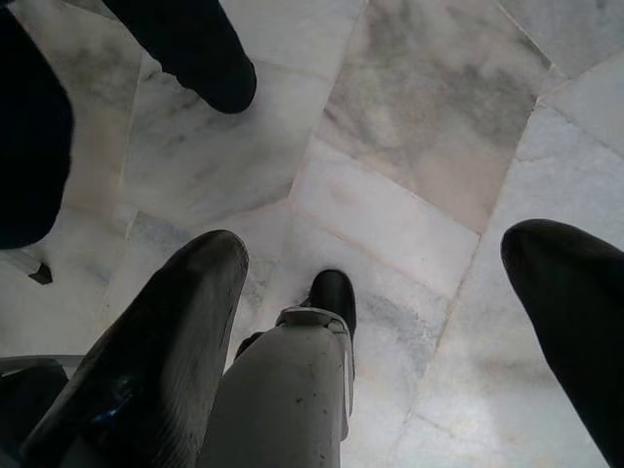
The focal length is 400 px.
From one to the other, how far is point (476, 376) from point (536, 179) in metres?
0.31

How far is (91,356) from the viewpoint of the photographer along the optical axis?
0.06m

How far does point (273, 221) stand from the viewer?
60.0 centimetres

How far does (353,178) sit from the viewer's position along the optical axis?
59.4cm

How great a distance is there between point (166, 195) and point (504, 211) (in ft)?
1.70

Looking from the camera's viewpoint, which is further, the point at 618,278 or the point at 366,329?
the point at 366,329

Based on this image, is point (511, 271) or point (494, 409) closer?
point (511, 271)

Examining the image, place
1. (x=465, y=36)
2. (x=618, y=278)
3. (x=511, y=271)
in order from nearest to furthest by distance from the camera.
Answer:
1. (x=618, y=278)
2. (x=511, y=271)
3. (x=465, y=36)

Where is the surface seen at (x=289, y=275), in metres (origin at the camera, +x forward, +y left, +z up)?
(0.602, 0.035, -0.069)

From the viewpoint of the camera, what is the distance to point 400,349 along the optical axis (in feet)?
1.96

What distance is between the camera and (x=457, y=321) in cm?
59.2

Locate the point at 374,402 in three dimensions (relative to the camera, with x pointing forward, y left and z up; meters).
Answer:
(0.604, -0.098, -0.266)

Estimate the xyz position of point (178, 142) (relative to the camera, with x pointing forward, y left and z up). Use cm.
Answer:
(60.5, 20.7, 13.7)

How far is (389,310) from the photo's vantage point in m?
0.60

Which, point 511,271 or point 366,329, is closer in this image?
point 511,271

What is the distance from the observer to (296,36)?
0.59m

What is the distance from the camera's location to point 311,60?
0.59 m

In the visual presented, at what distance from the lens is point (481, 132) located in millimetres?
581

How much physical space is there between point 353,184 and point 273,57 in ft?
0.76

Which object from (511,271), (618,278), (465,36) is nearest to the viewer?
(618,278)

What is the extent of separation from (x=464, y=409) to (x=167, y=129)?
0.63m

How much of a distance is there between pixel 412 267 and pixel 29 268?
1.970 ft
